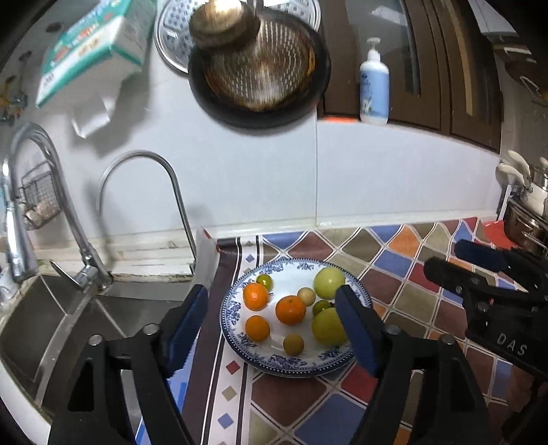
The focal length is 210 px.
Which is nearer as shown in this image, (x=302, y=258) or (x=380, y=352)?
(x=380, y=352)

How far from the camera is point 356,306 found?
89mm

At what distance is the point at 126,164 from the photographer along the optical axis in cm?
32.9

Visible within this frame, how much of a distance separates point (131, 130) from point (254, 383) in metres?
0.451

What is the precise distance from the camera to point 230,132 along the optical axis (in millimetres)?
320

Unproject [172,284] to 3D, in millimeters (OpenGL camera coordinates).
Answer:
(-194, -102, -372)

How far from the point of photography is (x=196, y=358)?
0.227 meters

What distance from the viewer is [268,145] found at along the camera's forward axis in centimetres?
33.5

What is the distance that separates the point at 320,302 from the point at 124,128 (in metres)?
0.455

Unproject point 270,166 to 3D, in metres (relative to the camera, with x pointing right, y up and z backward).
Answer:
(-0.003, 0.115, -0.354)

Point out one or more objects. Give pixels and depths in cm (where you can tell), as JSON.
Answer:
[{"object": "black pan", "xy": [260, 79], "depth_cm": 24.1}, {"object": "blue-patterned white plate", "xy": [236, 310], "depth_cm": 28.6}, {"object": "curved faucet", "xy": [176, 186], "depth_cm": 26.8}, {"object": "soap bottle", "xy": [374, 86], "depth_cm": 28.2}, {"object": "steel sink", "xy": [51, 325]}, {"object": "tissue pack", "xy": [89, 51]}]

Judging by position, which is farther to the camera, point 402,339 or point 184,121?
point 184,121

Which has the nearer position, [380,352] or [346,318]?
[380,352]

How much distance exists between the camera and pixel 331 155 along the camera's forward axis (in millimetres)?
346

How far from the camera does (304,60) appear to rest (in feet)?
0.740

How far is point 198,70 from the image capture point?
230 millimetres

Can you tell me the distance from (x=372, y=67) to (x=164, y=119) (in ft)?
1.279

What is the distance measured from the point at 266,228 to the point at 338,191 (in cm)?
15.8
